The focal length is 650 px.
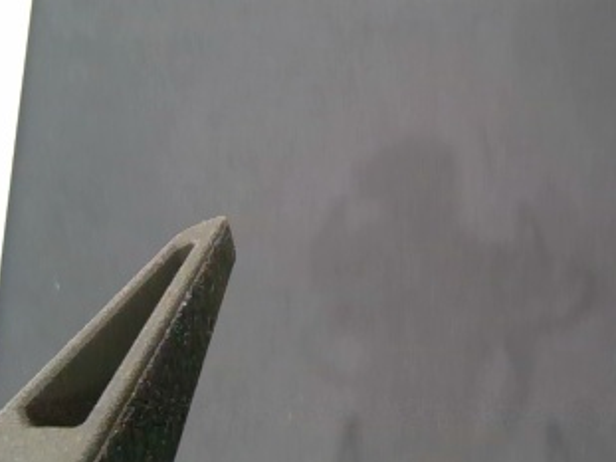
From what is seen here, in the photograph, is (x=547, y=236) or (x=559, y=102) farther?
(x=559, y=102)

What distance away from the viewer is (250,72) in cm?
42.9

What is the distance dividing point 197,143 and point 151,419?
1.118 feet

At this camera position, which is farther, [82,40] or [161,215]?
[82,40]

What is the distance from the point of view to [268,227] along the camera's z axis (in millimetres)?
392

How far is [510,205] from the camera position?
366 mm

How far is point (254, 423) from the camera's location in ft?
1.17

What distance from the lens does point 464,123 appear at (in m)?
0.39

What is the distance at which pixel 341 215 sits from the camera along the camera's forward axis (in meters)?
0.39

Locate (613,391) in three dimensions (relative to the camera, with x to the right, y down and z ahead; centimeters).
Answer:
(16.4, 8.7, 32.0)

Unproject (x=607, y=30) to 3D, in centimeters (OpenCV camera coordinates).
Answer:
(19.1, -12.9, 38.9)

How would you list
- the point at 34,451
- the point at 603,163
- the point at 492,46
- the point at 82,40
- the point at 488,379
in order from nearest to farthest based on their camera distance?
1. the point at 34,451
2. the point at 488,379
3. the point at 603,163
4. the point at 492,46
5. the point at 82,40

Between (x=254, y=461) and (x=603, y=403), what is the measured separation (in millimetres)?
190

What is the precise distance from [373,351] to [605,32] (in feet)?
0.82

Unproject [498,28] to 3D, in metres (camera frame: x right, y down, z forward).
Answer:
(0.123, -0.131, 0.406)

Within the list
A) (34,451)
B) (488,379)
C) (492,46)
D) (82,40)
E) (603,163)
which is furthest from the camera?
(82,40)

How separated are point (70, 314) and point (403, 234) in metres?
0.20

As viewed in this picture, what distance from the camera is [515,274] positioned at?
352mm

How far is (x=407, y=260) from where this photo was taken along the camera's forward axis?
36.8 centimetres

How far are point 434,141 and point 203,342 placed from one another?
0.30 metres

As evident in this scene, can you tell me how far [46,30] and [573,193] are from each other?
0.36m

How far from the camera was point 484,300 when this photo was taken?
0.35 m

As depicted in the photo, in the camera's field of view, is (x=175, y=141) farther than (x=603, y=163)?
Yes
